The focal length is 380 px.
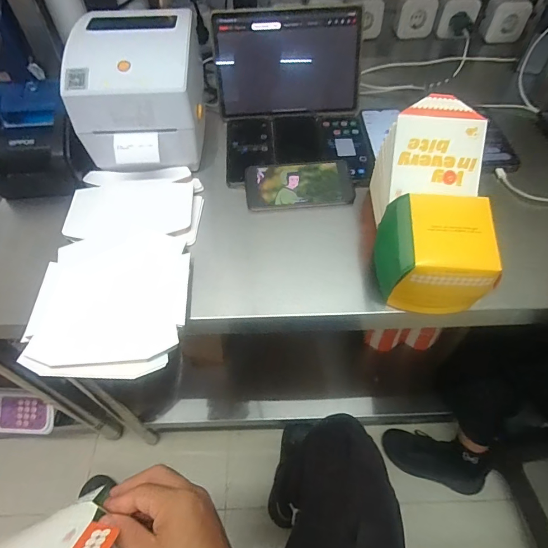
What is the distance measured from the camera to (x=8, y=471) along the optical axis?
3.558 ft

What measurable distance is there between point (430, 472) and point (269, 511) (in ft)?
1.460

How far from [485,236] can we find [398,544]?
458mm

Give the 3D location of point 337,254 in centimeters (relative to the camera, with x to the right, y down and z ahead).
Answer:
(9.8, -3.0, 58.3)

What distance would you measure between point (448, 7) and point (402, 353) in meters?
0.844

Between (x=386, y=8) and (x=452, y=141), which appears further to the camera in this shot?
(x=386, y=8)

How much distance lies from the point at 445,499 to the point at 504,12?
1178 millimetres

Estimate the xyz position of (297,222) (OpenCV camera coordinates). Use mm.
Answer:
(36, -79, 579)

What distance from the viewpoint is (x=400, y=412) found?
3.367 feet

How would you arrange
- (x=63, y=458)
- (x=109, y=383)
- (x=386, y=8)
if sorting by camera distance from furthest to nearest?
(x=63, y=458) > (x=109, y=383) > (x=386, y=8)

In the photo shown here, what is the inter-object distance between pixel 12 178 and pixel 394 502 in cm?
75.1

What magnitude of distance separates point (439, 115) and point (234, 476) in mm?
1034

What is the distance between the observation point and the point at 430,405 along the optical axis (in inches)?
41.41

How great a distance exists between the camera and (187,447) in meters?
1.120

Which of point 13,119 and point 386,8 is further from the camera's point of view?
point 386,8

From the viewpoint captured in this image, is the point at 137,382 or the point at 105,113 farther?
the point at 137,382

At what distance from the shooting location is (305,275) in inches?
23.49

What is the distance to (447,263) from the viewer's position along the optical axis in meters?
0.386

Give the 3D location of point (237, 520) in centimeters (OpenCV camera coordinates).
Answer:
(-9.8, 66.9, 102.1)

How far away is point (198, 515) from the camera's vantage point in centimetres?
31.8

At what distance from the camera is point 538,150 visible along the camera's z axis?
0.636m

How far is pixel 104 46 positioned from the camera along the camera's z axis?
1.684 feet

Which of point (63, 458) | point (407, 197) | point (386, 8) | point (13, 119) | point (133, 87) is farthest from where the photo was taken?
point (63, 458)
